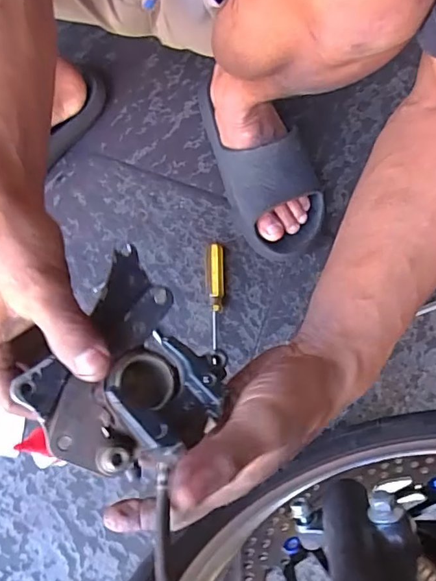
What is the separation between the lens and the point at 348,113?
0.693m

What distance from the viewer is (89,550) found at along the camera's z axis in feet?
1.766

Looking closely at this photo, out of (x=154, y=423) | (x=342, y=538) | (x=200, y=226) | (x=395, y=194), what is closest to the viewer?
(x=154, y=423)

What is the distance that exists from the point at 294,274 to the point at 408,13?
384 millimetres

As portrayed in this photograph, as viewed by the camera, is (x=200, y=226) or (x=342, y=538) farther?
(x=200, y=226)

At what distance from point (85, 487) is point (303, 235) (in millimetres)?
396

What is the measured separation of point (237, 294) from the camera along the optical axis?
62.0cm

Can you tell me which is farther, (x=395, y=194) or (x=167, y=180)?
(x=167, y=180)

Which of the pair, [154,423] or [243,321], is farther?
[243,321]

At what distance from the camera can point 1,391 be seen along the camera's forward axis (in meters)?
0.285

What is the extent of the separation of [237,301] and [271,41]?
0.337 m

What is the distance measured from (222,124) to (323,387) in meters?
0.430

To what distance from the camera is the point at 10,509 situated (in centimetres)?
54.6

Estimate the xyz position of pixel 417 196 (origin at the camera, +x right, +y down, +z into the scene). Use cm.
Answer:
(13.1, -6.2, 32.5)

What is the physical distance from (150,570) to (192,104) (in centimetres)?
56.5

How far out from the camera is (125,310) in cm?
30.3

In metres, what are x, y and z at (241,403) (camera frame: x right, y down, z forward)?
(0.013, 0.060, 0.262)

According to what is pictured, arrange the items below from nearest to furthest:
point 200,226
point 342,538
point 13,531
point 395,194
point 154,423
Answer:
1. point 154,423
2. point 342,538
3. point 395,194
4. point 13,531
5. point 200,226

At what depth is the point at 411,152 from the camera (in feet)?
1.136

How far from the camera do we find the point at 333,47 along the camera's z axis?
0.960 feet

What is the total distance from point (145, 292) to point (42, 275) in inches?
2.56

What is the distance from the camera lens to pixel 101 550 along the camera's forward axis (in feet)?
1.764

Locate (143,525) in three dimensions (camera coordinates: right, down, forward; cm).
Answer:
(-4.4, 14.0, 29.2)
